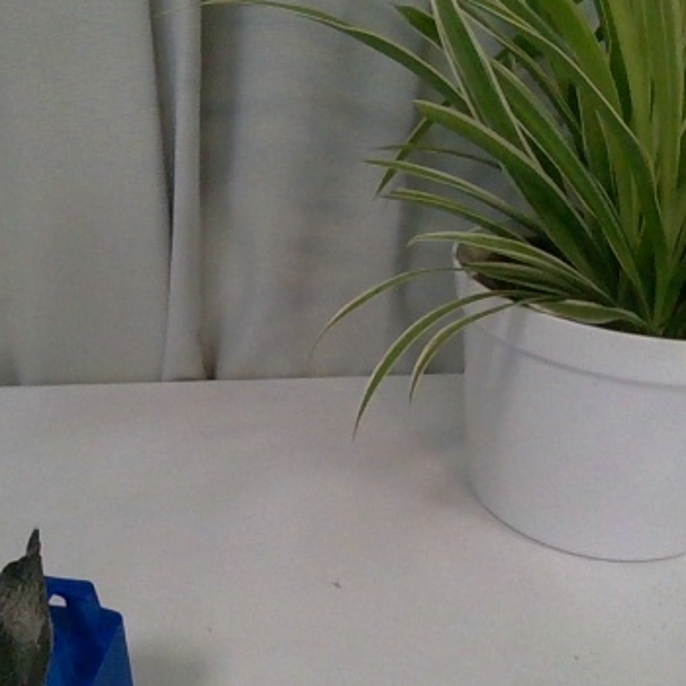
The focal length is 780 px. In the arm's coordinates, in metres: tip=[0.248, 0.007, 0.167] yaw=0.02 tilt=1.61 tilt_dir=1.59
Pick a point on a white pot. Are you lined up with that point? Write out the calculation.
White pot: at (630, 430)
Where the gripper would land, going straight down: below the image
Gap right in the image ≈ 0.139 m
Gap up in the image ≈ 0.226 m
Image right, in the arm's axes = (cos(yaw), sin(yaw)) = (cos(0.02), sin(0.02)) = (1.000, 0.020)
Image up, in the arm's axes = (-sin(yaw), cos(yaw)) = (-0.020, 1.000)
Move = gap right × image right + gap up × image up = 0.139 × (1.000, 0.020) + 0.226 × (-0.020, 1.000) = (0.134, 0.229) m
New position = tip + move = (0.248, 0.007) + (0.134, 0.229) = (0.382, 0.236) m
Length of the move = √(0.134² + 0.229²) = 0.265 m
Lined up (within 0.02 m)? 0.265 ≥ 0.02, so no
